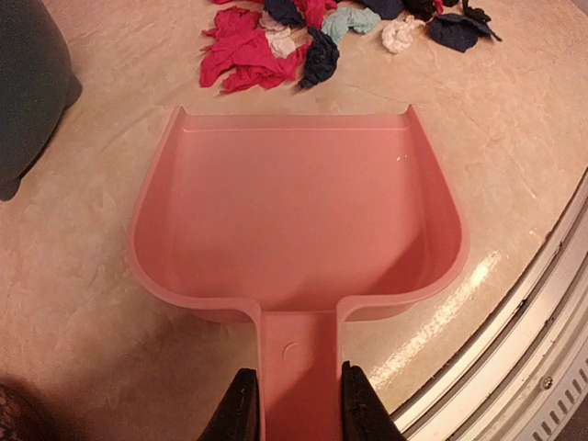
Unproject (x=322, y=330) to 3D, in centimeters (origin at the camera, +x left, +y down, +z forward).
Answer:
(-0.8, 3.1, 8.8)

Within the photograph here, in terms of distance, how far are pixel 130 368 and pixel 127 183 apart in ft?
0.46

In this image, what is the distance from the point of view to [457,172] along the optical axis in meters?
0.23

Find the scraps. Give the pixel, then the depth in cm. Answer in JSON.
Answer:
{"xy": [266, 40], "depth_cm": 25.0}

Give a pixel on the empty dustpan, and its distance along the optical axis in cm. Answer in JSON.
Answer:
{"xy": [294, 210], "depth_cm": 15.2}

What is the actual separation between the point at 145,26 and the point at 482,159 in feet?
1.19

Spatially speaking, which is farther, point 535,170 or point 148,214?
point 535,170

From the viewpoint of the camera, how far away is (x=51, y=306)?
0.675 ft

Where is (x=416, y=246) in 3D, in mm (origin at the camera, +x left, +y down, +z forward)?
(-56, 12, 142)

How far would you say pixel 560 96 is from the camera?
0.25 m

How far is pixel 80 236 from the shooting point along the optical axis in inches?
8.73

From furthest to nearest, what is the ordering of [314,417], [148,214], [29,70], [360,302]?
1. [29,70]
2. [148,214]
3. [360,302]
4. [314,417]

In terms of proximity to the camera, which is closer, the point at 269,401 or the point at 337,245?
the point at 269,401

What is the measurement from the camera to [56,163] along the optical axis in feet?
0.80

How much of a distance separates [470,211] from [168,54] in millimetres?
302

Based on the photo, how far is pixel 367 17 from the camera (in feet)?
0.86

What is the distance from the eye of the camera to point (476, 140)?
0.23m

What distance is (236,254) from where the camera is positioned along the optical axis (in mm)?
144

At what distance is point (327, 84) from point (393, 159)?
12.1 centimetres
